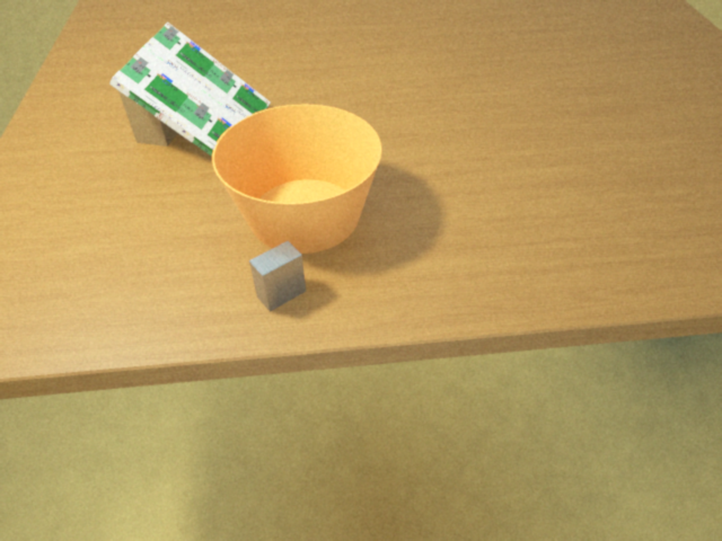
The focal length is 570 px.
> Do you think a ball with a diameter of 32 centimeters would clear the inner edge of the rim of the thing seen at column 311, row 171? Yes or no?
No.
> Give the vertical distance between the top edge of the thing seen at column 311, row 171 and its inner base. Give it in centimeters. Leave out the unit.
8
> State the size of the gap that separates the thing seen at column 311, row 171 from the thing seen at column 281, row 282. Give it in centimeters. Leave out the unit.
2
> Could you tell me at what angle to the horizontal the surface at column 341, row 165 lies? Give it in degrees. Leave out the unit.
75
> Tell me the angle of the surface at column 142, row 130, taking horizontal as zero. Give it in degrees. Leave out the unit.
90
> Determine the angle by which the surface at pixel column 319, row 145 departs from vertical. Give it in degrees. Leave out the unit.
15
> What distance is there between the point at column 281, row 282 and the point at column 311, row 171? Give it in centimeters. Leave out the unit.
19
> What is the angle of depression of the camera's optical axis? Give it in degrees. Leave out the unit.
47
